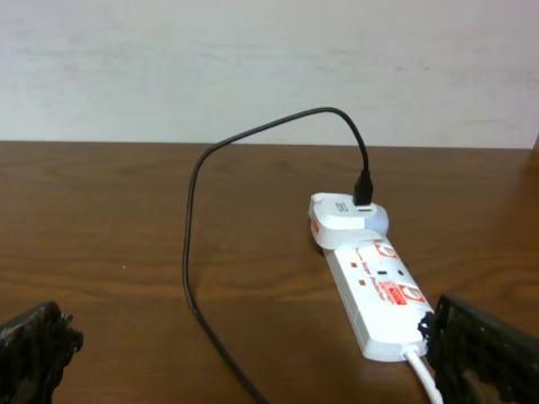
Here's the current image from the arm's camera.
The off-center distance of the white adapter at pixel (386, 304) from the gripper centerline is 4.5 inches to the right.
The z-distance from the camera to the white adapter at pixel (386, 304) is 11.3 inches.
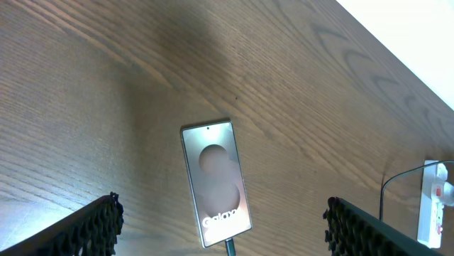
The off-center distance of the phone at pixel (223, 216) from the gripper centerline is 0.3 inches to the left.
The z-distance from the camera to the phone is 12.7 inches.
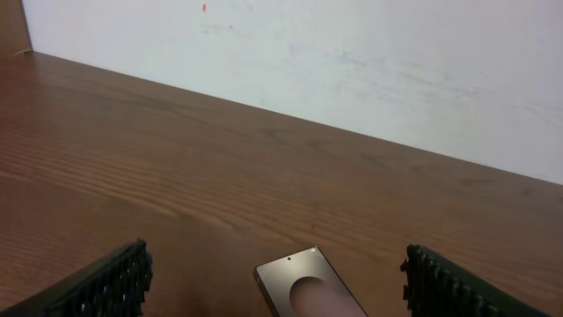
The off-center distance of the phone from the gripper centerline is 0.8 inches to the right.
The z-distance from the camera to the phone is 10.4 inches.
